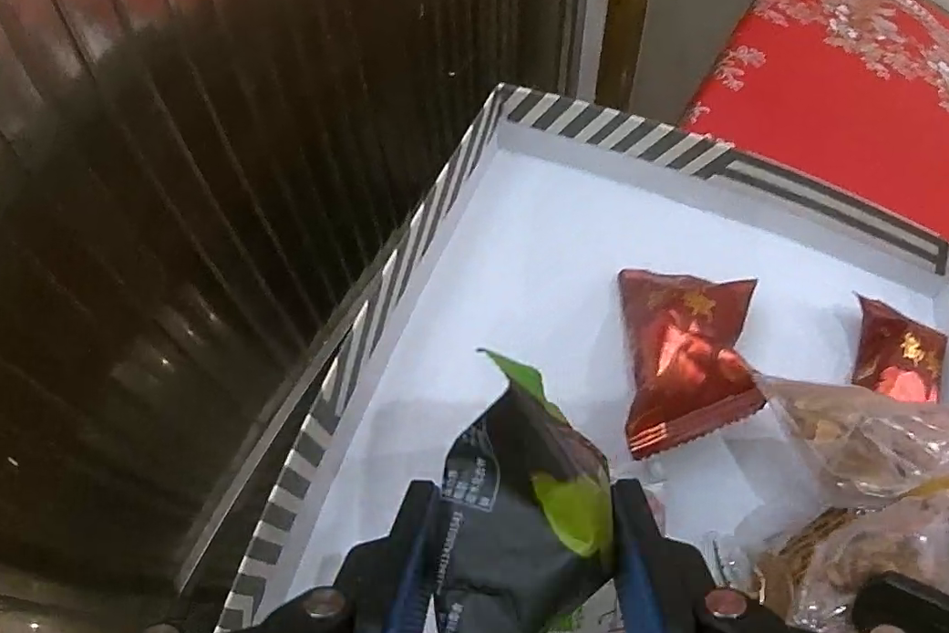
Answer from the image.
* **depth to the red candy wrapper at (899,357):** 16.6 cm
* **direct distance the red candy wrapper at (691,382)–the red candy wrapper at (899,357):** 8.5 cm
